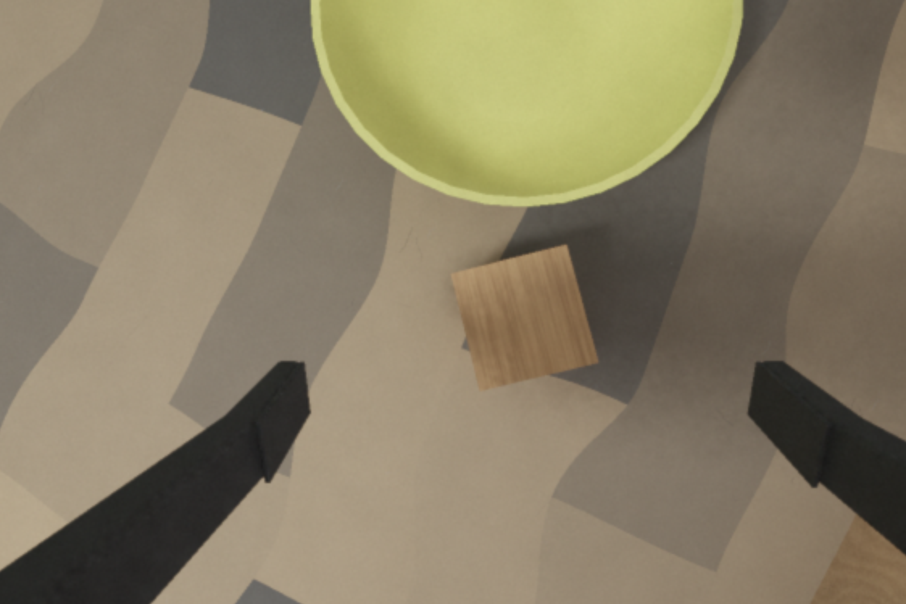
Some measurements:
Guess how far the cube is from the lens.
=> approximately 15.9 centimetres
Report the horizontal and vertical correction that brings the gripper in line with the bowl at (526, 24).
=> 0.7 centimetres to the right / 10.0 centimetres up
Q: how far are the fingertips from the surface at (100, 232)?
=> approximately 20.2 centimetres
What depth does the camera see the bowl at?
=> approximately 20.4 centimetres
